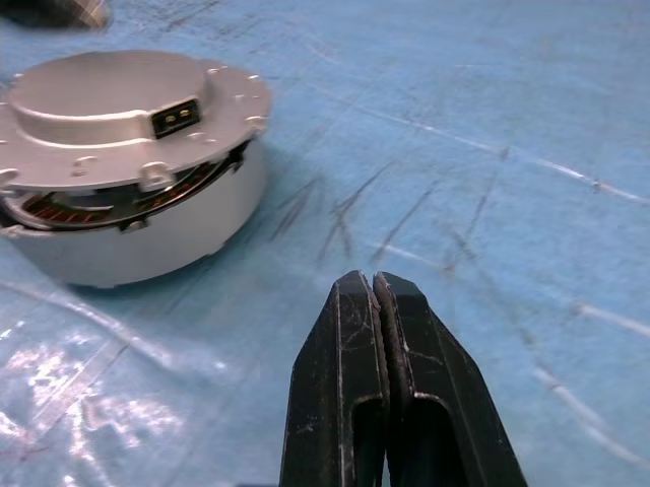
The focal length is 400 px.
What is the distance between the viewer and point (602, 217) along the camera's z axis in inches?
5.80

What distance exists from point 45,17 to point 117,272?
3.79 inches

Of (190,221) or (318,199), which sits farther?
(318,199)

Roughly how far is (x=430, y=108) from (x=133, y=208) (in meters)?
0.15

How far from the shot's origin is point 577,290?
128 mm

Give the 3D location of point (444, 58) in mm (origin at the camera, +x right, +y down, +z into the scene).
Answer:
(72, -108, 231)

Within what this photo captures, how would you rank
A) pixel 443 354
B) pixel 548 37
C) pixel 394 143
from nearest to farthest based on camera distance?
pixel 443 354 < pixel 394 143 < pixel 548 37

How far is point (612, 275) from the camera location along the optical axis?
0.13 metres

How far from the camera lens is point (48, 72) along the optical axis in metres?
0.12

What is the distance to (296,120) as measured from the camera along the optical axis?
199 millimetres

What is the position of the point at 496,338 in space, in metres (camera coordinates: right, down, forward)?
(0.052, 0.028, 0.119)

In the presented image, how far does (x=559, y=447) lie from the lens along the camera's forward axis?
0.325 feet

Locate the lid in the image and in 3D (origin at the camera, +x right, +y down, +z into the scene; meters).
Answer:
(122, 111), at (-0.055, -0.037, 0.111)

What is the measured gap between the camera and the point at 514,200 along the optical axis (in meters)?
0.15

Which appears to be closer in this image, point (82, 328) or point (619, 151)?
point (82, 328)

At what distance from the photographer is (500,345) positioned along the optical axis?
0.12m

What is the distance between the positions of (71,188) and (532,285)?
0.452 ft

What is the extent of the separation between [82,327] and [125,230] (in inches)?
1.61
